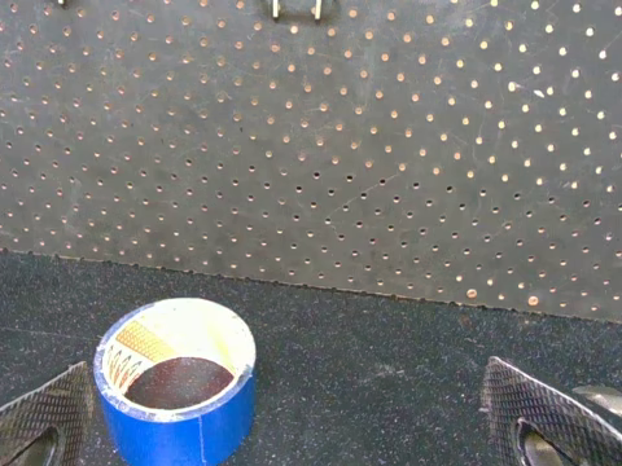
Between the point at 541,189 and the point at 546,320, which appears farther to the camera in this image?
the point at 546,320

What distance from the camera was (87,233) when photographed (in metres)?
0.37

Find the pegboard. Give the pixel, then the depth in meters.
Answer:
[328, 168], 0.333 meters

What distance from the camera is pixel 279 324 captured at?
0.33m

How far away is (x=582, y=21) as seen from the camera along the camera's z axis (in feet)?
0.92

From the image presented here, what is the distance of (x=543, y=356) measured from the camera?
0.33 m

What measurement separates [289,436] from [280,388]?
0.116 ft

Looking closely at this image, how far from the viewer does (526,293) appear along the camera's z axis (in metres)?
0.37

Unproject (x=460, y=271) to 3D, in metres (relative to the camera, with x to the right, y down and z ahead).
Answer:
(0.125, 0.032, 0.362)

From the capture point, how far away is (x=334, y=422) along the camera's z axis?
26.3 centimetres

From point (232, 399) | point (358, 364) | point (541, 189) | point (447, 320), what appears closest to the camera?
point (232, 399)

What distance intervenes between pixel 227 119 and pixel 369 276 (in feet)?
0.58

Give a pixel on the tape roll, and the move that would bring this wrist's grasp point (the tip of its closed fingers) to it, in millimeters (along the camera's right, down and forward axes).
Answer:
(178, 383), offset (-83, 69, 176)

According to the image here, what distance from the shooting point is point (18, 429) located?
0.223ft

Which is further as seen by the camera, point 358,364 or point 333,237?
point 333,237

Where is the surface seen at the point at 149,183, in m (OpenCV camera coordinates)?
(-0.135, -0.042, 0.348)

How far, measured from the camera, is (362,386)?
0.948 ft

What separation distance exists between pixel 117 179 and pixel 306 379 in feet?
0.74

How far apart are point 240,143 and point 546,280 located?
0.27 meters
